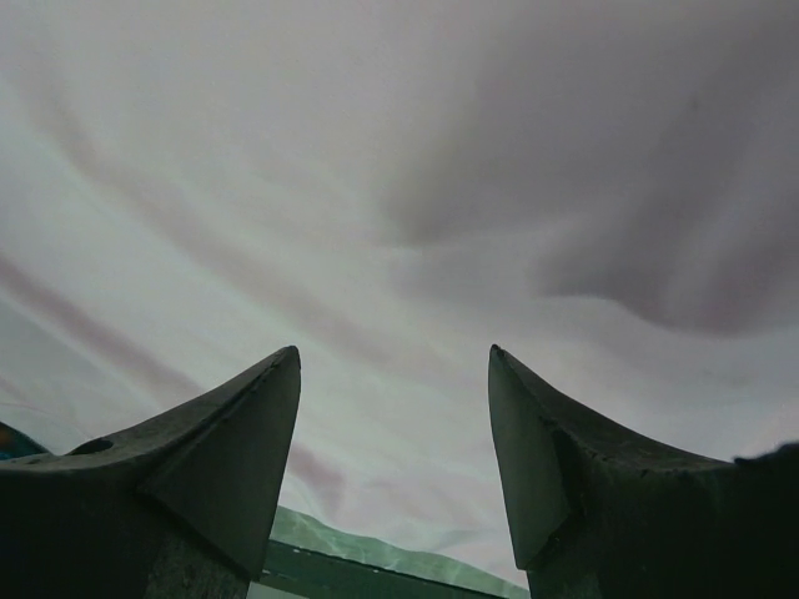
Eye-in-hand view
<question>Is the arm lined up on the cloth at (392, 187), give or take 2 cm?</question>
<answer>no</answer>
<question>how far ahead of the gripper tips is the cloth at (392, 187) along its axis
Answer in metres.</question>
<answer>Looks like 0.043 m.</answer>
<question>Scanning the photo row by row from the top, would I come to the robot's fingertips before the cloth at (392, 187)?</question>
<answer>No.</answer>
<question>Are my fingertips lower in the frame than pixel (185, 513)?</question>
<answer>No.</answer>
